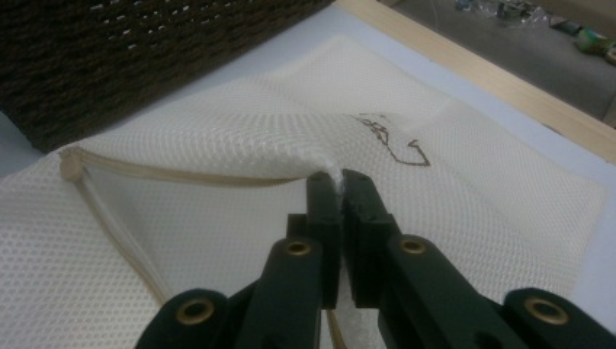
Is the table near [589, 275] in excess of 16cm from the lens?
yes
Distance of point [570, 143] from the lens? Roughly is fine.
Estimated at 31cm.
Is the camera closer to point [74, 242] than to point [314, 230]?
no
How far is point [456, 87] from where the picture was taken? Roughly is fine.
Point [456, 87] sits about 33cm away.
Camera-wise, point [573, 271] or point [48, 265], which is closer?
Point [48, 265] is closest.
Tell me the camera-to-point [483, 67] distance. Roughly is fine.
Roughly 37cm from the viewpoint.
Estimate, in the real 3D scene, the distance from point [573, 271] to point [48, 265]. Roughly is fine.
It comes to 34cm.
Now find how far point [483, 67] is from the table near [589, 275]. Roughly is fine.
They're about 25cm apart.
